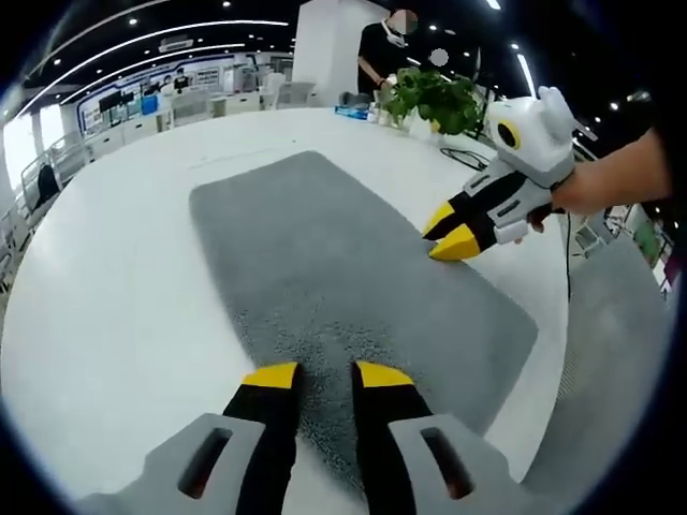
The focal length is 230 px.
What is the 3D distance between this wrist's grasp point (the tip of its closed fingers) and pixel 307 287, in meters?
0.050

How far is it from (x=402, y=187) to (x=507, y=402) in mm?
322

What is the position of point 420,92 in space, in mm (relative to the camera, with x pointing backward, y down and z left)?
(-559, -556, -276)

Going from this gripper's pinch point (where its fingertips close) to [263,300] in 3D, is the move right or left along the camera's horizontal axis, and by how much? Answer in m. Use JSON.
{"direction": "left", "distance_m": 0.046}

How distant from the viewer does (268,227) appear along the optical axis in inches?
7.73

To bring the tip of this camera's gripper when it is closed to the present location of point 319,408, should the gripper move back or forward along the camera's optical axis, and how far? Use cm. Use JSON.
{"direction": "back", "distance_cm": 2.1}

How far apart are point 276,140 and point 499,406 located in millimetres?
581

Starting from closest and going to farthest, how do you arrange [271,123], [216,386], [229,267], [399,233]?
[216,386]
[229,267]
[399,233]
[271,123]

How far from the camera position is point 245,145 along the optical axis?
423 millimetres

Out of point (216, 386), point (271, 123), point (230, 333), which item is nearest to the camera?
point (216, 386)

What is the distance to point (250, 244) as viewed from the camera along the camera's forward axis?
0.180 meters

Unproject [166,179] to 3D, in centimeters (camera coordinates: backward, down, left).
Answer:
(-29.0, -14.0, 28.8)

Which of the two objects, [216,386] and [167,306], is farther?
[167,306]

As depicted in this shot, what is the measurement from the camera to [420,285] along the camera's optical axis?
173 millimetres

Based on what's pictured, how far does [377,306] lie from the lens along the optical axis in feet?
0.504

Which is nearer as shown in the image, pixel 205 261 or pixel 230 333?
pixel 230 333

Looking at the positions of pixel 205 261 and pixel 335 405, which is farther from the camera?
pixel 205 261

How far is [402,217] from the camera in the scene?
0.245 m

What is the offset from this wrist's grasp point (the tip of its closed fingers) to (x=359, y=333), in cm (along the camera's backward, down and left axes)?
(-1.3, -0.6, -1.7)

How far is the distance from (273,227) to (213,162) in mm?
268

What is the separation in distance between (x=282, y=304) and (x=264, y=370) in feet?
0.186

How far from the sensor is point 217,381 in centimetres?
11.1

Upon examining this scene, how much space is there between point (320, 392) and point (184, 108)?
2683mm

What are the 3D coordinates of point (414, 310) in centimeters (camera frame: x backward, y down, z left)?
(-15.4, 3.5, -5.6)

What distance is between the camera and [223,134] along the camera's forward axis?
500 millimetres

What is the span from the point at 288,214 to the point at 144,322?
163mm

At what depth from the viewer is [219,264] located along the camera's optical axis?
0.165 m
